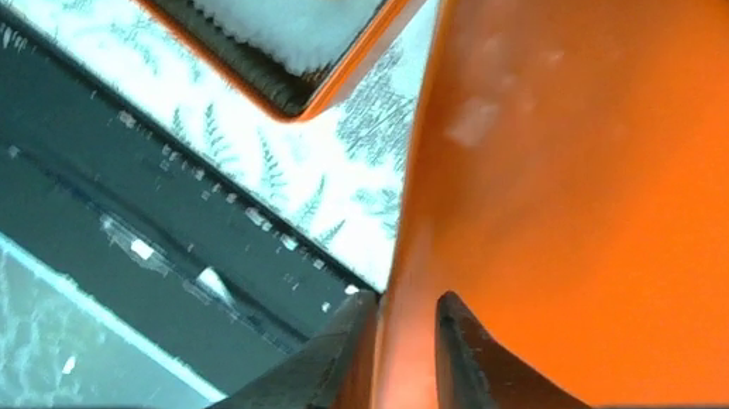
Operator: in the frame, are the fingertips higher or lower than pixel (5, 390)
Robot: higher
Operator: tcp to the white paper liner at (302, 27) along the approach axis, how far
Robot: 17.9 centimetres
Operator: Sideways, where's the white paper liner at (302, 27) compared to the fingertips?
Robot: 4.9 centimetres to the left
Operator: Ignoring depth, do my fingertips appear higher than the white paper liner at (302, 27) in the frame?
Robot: no
